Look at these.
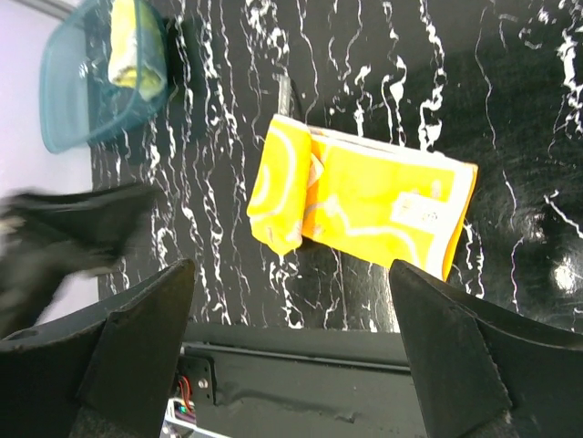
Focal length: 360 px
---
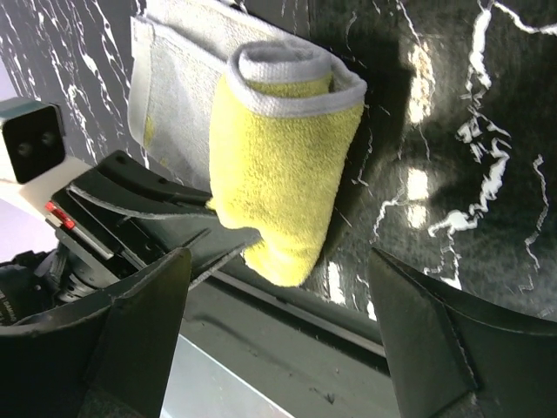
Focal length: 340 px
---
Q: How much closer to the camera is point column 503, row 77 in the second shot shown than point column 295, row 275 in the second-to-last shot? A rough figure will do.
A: 330 millimeters
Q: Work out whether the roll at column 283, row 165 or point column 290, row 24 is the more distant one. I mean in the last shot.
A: Point column 290, row 24
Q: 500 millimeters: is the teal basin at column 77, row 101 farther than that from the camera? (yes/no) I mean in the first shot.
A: Yes
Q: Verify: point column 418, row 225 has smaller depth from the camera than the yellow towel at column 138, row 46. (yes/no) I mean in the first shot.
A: Yes
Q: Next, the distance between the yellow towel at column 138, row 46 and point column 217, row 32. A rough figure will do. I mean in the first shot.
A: Around 124 millimeters
